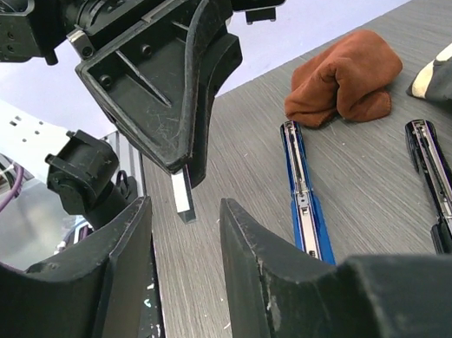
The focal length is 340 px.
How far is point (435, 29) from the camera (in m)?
0.56
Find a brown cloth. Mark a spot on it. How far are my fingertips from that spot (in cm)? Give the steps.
Where the fingertips would meet: pixel (184, 205), depth ≈ 14.9 cm
Brown cloth: pixel (343, 80), depth ≈ 42.4 cm
Ahead = object depth - fingertip depth = 42.4 - 14.9 = 27.5 cm
Right of the fingertips ≈ 19.5 cm
Down from the fingertips ≈ -12.3 cm
Total distance = √(ahead² + right² + down²) = √(27.5² + 19.5² + (-12.3)²) = 35.9 cm
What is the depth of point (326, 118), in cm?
48.2
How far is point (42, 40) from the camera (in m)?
0.27
